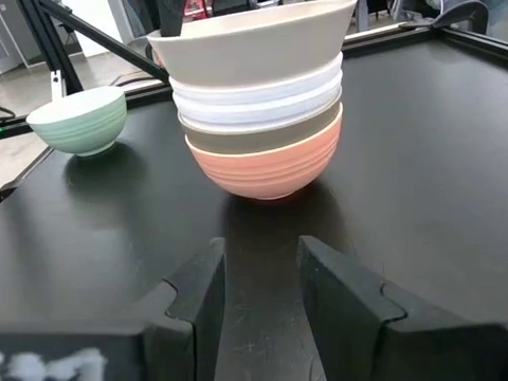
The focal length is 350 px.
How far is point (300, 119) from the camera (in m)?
0.25
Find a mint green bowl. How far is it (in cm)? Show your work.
Position in the image: (76, 123)
Opposite edges: (41, 138), (126, 109)
Span in the image = sqrt((126 - 41)^2 + (138 - 109)^2) = 90 px
True span ≈ 12.9 cm
Depth = focal length * true span / span in the image = 350 * 12.9 / 90 = 50.2 cm
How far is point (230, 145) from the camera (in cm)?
27.1
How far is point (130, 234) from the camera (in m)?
0.35
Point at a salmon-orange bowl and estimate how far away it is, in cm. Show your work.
Position in the image: (265, 175)
Opposite edges: (205, 173), (335, 147)
Span in the image = sqrt((335 - 205)^2 + (173 - 147)^2) = 133 px
True span ≈ 11.5 cm
Depth = focal length * true span / span in the image = 350 * 11.5 / 133 = 30.3 cm
